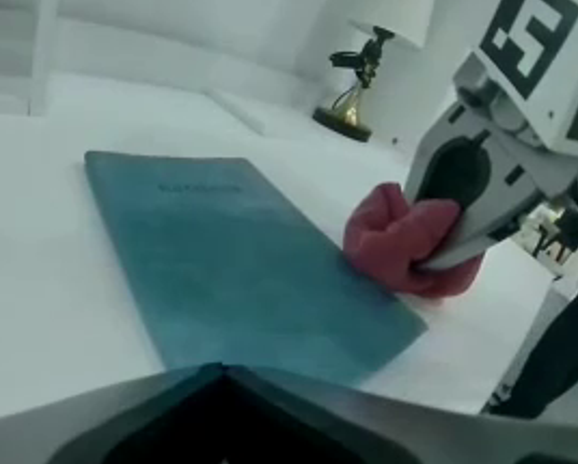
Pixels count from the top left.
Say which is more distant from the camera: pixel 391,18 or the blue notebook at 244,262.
pixel 391,18
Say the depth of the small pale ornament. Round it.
small pale ornament not visible
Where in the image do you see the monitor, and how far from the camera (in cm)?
not in the image
